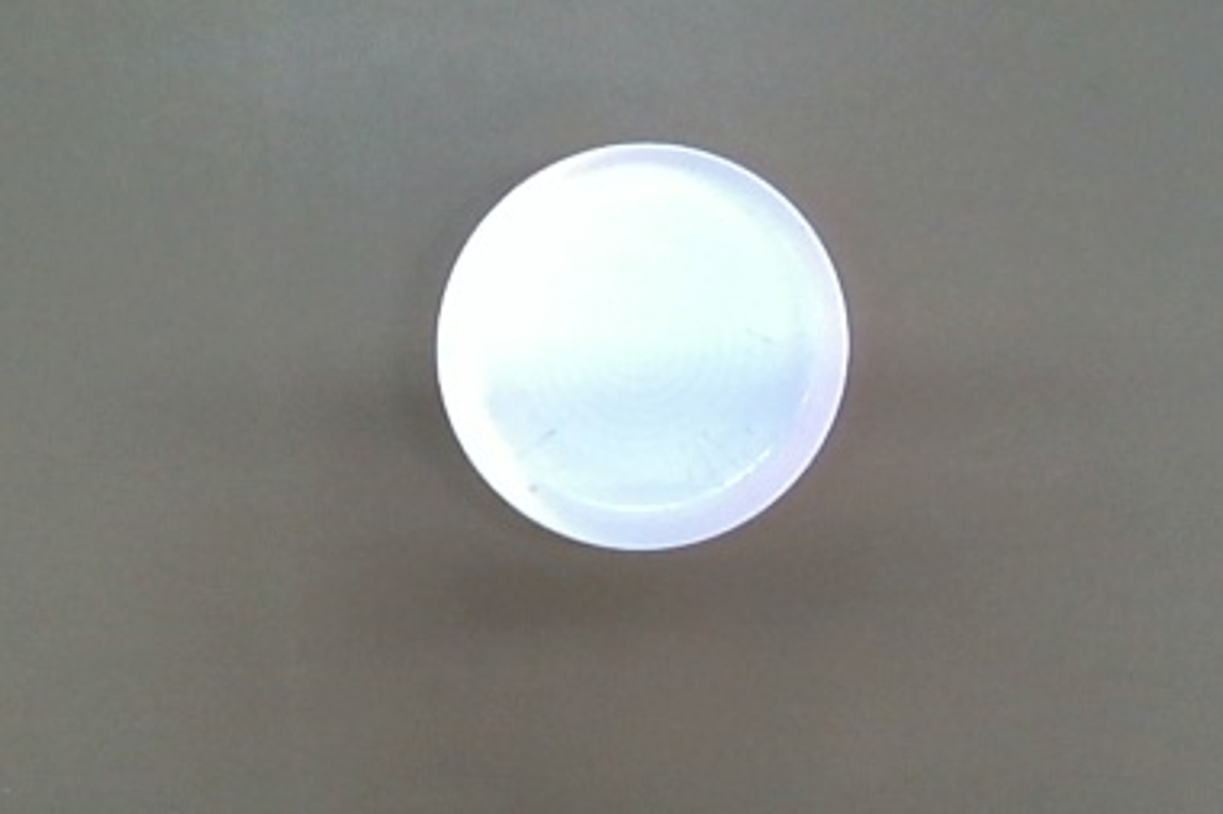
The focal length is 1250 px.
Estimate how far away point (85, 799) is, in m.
0.62
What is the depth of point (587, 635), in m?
0.60
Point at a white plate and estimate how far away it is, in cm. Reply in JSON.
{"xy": [642, 323], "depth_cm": 56.9}
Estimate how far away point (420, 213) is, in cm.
56.3
